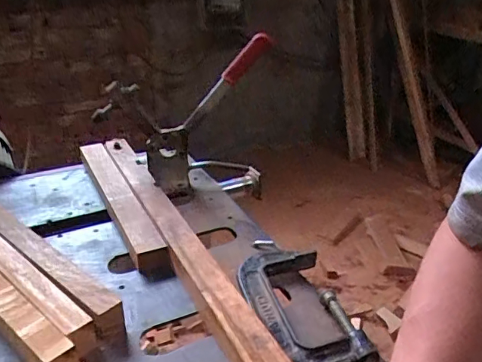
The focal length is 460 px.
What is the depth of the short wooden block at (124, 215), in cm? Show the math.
Opposite edges: (93, 144), (157, 270)
Real span ~ 22.7 cm
Apparent span = sqrt((157 - 93)**2 + (270 - 144)**2) = 141 px
Distance from the camera = focal length * real span / apparent span = 460 * 22.7 / 141 = 74.1 cm
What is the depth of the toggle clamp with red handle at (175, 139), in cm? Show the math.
Opposite edges: (256, 33), (256, 196)
Real span ~ 28.8 cm
Apparent span = 196 - 33 = 163 px
Distance from the camera = focal length * real span / apparent span = 460 * 28.8 / 163 = 81.3 cm
